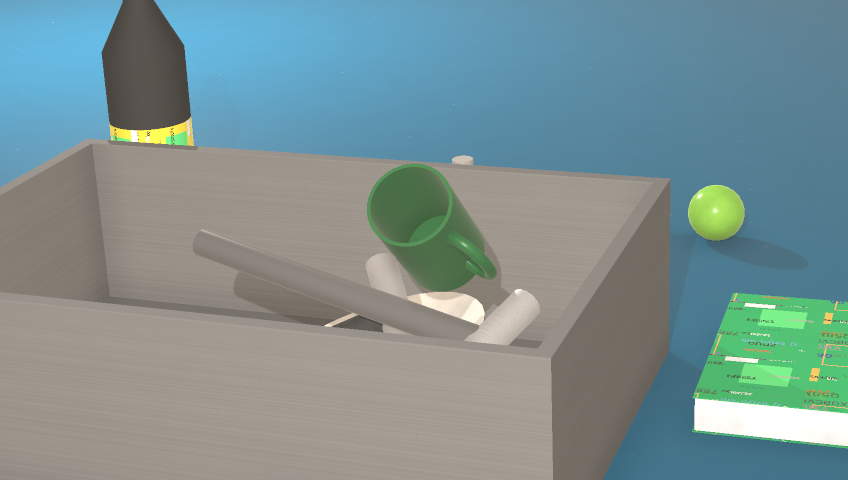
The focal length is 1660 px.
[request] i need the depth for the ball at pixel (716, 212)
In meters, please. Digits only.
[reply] 1.78
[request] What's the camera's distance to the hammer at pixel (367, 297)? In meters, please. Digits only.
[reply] 1.32
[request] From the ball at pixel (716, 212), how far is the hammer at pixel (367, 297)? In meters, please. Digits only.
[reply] 0.59
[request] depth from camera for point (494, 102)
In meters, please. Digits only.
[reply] 2.38
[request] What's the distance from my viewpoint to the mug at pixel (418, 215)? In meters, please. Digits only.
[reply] 1.43
